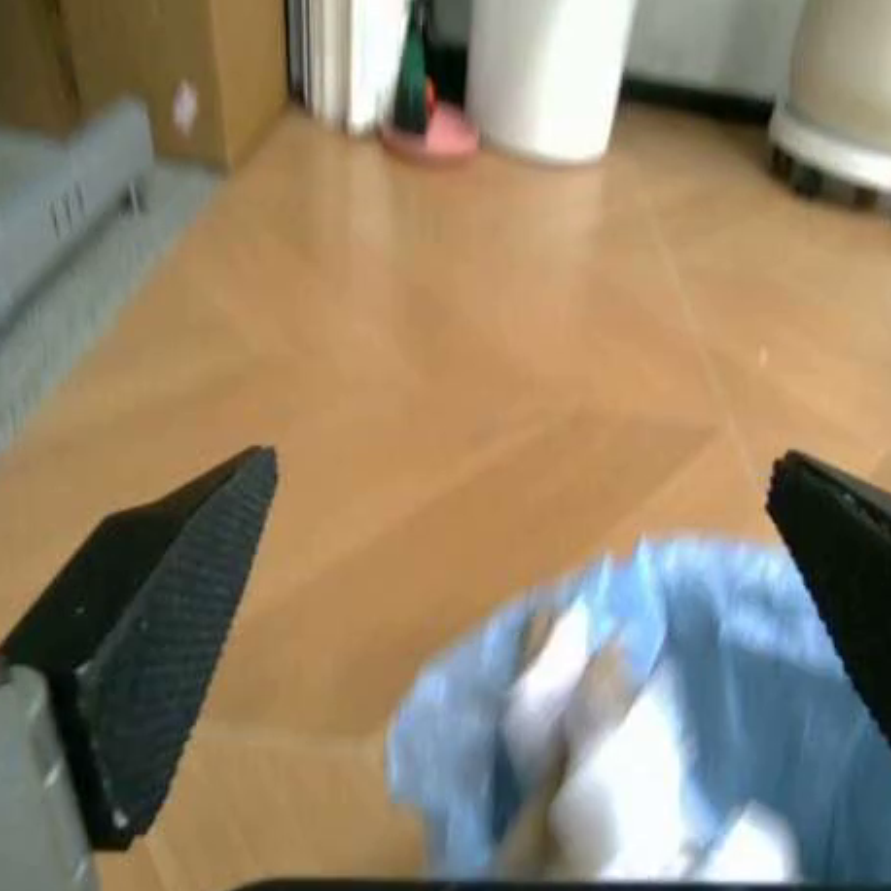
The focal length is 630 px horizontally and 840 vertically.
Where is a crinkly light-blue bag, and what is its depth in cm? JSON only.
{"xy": [784, 734], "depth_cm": 27.9}
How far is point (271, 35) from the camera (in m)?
1.24
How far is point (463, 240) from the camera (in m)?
1.08
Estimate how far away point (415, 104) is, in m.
1.26
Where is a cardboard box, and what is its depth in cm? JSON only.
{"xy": [201, 57], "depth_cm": 103.3}
